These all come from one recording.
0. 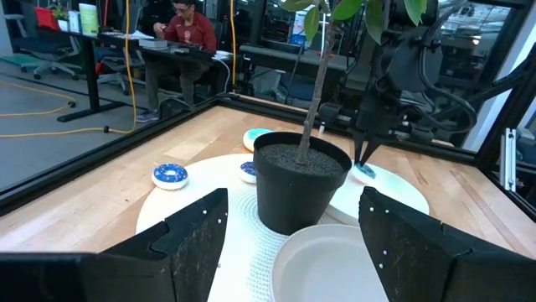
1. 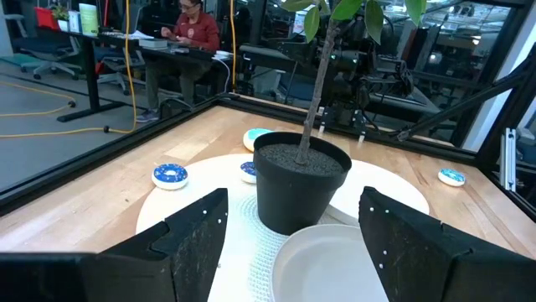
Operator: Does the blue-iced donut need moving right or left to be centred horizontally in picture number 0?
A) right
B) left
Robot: A
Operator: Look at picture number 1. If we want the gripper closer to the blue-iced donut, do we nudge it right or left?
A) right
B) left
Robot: B
